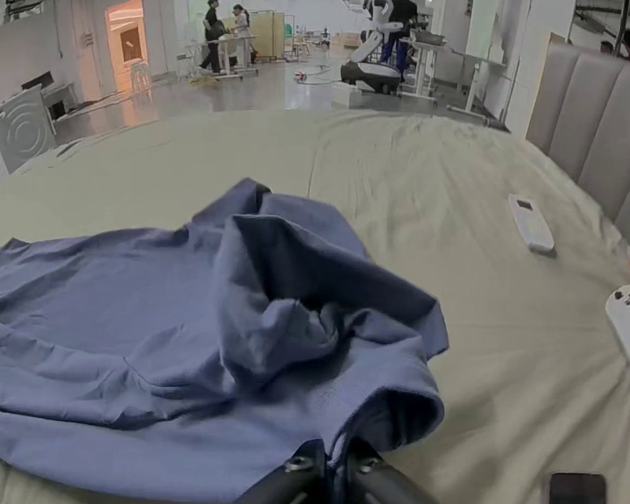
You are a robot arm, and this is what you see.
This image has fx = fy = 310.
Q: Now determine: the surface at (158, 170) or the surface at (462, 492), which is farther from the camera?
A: The farther one is the surface at (158, 170).
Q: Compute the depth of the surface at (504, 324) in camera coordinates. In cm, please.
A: Estimated at 26.3cm.
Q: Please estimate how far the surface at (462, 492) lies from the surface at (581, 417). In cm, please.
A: Close to 14.6cm.
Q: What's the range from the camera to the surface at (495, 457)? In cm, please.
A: Close to 16.6cm.
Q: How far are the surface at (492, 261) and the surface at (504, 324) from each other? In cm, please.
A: Around 9.9cm, point to point.
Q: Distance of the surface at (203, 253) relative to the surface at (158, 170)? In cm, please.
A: Roughly 32.5cm.
